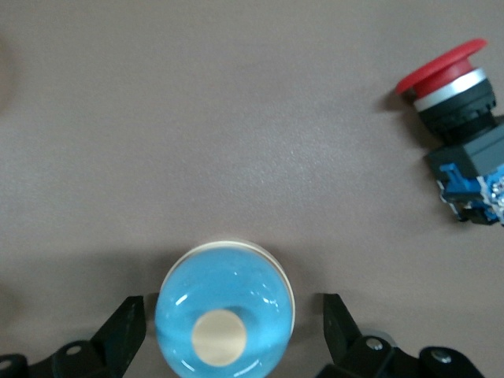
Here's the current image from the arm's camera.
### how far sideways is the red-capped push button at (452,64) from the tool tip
Right 94 mm.

